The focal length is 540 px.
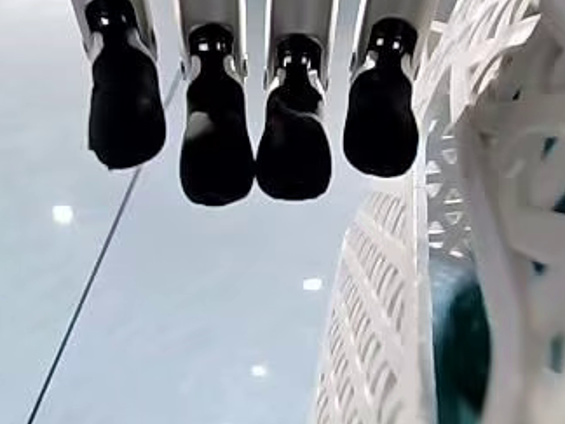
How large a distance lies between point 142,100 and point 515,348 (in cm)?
8.8

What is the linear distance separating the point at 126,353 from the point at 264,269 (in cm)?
17.0

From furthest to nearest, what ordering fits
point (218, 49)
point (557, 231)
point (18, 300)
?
point (18, 300)
point (218, 49)
point (557, 231)

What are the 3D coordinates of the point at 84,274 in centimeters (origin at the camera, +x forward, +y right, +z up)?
(55.5, -20.0, -6.4)

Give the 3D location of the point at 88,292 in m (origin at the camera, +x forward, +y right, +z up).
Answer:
(0.543, -0.193, -0.080)

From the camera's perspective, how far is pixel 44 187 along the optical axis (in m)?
0.606

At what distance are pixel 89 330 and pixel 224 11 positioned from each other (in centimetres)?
46.4

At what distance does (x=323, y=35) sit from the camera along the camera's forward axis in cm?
11.9

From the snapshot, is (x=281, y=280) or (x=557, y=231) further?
(x=281, y=280)

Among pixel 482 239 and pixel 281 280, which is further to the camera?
pixel 281 280

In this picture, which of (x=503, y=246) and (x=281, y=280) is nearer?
(x=503, y=246)

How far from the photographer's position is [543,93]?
10.4 cm

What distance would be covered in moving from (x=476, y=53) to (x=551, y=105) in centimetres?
6.6

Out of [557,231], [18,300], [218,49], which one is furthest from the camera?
[18,300]

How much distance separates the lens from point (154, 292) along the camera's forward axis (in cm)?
55.9

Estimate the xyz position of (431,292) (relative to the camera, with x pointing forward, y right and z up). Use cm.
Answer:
(10.8, 3.0, -1.6)

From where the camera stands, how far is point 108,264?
0.567 metres

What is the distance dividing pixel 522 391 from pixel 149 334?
47.6 cm

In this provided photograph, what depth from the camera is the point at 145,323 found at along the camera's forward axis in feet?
1.767

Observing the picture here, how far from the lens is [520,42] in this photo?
116mm

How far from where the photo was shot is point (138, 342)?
525 millimetres

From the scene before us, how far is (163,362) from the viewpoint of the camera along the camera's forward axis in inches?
20.48

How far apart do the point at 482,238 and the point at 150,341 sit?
46.6cm
